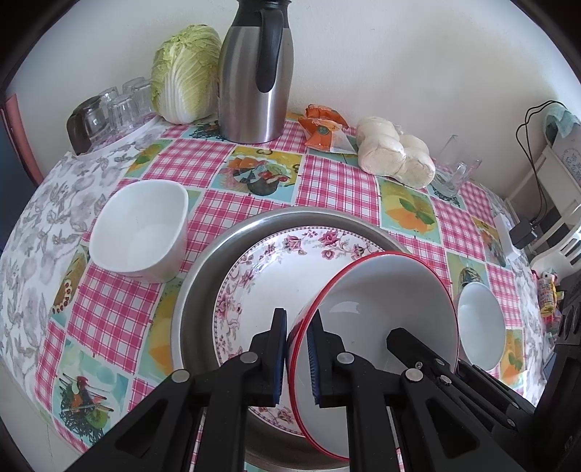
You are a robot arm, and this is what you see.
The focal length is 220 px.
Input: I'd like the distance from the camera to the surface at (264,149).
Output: 34.8 cm
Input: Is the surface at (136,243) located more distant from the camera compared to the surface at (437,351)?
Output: yes
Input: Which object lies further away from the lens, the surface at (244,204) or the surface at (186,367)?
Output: the surface at (244,204)
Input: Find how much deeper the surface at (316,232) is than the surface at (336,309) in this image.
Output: 5.5 cm
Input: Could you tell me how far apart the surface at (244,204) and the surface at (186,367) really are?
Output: 21.0 cm
